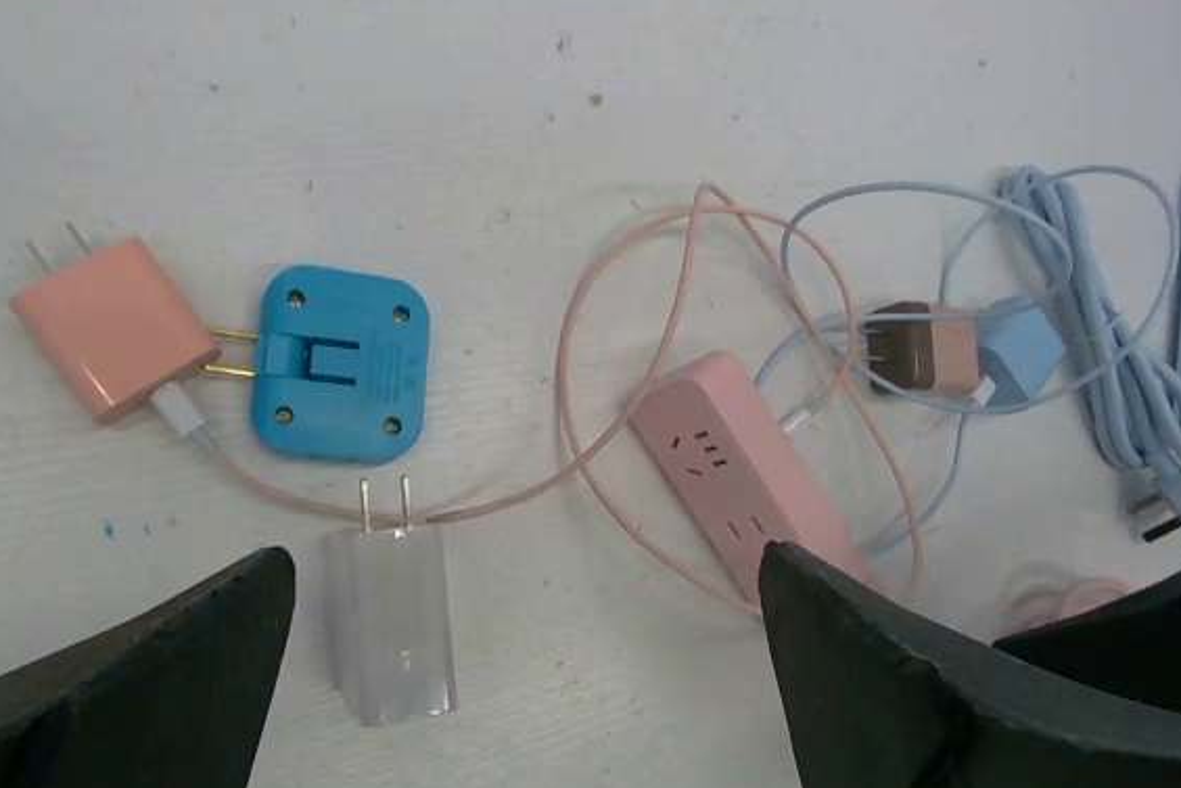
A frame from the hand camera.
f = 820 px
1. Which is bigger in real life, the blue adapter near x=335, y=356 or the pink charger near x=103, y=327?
the blue adapter
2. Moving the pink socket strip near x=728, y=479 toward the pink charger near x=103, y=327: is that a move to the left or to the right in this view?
left
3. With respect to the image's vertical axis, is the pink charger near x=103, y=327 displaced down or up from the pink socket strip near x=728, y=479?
up
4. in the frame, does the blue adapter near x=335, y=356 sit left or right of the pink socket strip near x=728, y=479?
left
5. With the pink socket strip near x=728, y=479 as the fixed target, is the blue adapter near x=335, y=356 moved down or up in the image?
down
